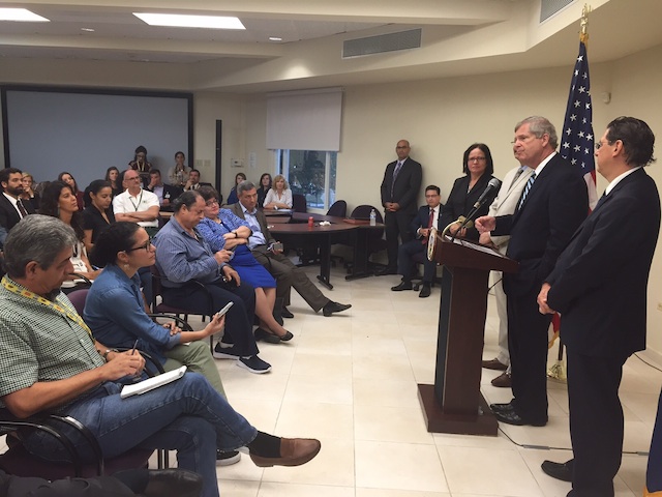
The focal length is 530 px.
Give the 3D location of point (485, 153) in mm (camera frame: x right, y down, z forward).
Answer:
(1324, -810, 4531)

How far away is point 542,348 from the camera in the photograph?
2.90 meters

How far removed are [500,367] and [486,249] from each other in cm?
136

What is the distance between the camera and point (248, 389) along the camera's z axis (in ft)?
11.1

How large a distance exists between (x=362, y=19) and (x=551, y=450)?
3.96 m

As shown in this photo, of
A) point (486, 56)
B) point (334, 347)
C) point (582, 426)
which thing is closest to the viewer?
point (582, 426)

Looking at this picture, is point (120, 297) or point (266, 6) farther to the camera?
point (266, 6)

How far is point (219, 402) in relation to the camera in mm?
1965

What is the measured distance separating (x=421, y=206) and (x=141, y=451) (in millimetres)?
5518

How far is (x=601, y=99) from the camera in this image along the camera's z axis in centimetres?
529

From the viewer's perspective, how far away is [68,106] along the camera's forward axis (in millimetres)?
9695

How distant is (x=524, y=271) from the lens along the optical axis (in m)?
2.82

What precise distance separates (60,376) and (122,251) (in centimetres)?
72

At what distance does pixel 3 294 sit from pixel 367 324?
354cm

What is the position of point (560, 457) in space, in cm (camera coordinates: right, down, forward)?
(118, 107, 272)

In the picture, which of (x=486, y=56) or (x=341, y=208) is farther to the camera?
(x=341, y=208)

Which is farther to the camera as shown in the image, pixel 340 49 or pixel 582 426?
pixel 340 49

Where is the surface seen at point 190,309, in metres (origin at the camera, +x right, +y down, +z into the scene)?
(-0.97, 0.42, 3.66)

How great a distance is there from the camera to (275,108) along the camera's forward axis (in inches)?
362

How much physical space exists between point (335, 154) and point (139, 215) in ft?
13.5

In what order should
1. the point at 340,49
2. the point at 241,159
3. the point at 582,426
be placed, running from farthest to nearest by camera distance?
1. the point at 241,159
2. the point at 340,49
3. the point at 582,426

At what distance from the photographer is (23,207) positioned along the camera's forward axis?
14.3 ft

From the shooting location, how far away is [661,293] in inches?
164
